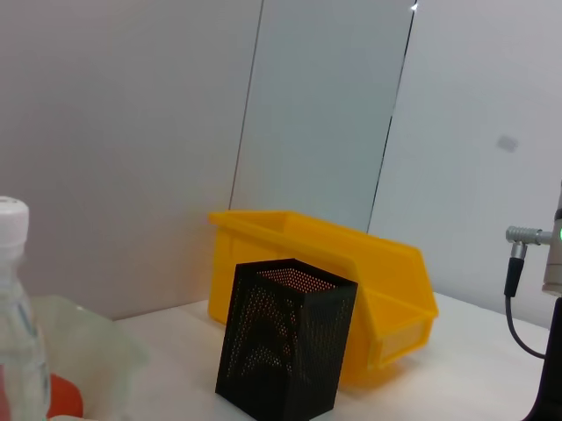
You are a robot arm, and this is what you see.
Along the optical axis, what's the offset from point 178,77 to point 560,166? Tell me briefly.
287 mm behind.
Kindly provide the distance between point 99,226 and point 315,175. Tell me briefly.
roughly 378 mm
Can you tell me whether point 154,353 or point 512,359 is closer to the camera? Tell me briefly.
Point 154,353.
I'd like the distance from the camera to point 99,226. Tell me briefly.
512 mm from the camera.
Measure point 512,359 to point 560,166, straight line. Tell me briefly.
roughly 345 mm
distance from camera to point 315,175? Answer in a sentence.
Point 315,175 sits about 805 mm away.
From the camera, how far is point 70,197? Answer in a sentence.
Point 70,197 sits about 481 mm away.
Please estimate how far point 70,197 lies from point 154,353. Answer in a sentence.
It comes to 161 mm.
